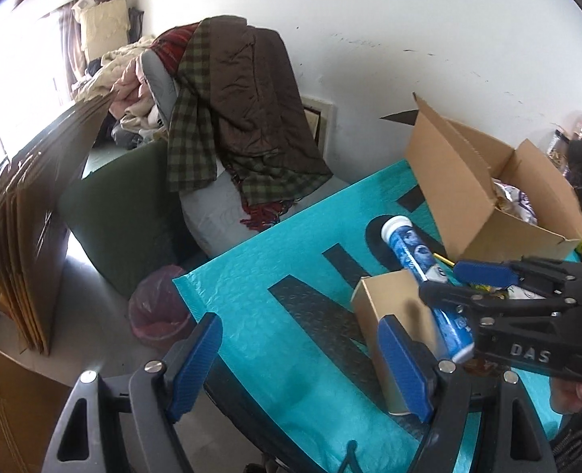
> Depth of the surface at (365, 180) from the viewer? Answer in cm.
Around 30.4 cm
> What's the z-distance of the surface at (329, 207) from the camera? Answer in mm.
Around 259 mm
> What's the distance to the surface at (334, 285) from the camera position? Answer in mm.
Around 199 mm
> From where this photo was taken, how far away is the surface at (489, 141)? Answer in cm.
Around 31.2 cm
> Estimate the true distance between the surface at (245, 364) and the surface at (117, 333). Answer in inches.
Around 38.9 in
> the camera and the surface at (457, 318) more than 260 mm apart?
No
